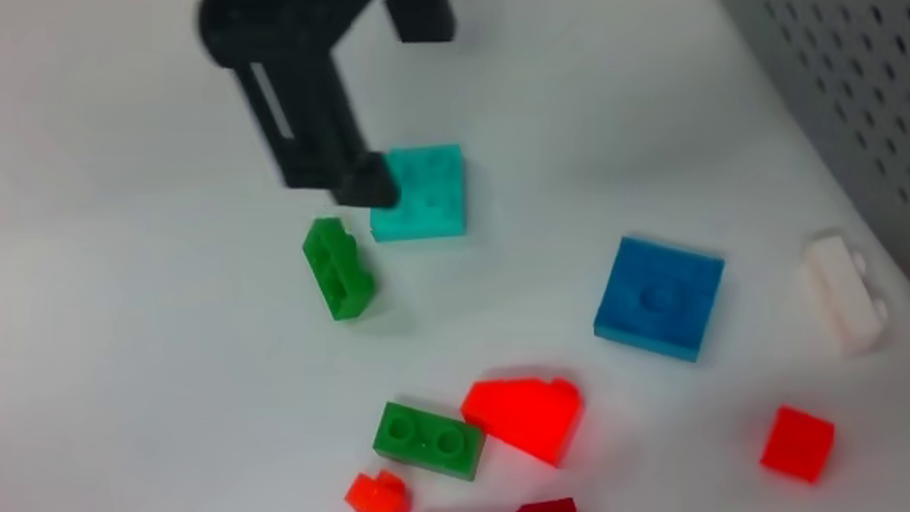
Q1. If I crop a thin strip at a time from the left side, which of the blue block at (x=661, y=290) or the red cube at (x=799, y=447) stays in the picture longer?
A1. The red cube

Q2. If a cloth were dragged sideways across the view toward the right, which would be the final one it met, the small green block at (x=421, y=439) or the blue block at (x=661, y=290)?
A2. The blue block

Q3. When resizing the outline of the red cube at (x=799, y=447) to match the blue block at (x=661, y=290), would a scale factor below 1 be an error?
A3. Yes

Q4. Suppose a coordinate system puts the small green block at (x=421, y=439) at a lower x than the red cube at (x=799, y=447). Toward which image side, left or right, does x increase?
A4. Right

